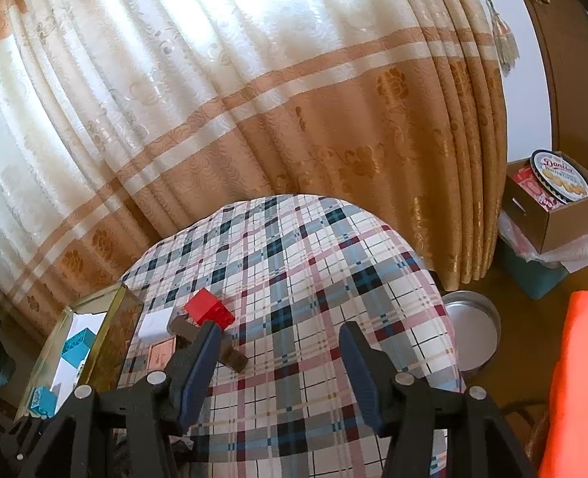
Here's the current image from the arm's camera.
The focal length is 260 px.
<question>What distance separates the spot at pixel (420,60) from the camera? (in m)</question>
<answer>0.378 metres</answer>
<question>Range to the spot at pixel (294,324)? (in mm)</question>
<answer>214 millimetres</answer>
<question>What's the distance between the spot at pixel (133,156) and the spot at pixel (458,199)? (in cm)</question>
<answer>72.8 centimetres</answer>
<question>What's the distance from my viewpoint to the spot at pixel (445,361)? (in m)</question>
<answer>0.132 metres</answer>
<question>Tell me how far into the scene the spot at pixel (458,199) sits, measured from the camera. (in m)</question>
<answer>0.542 metres</answer>
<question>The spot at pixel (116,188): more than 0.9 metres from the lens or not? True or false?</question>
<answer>false</answer>
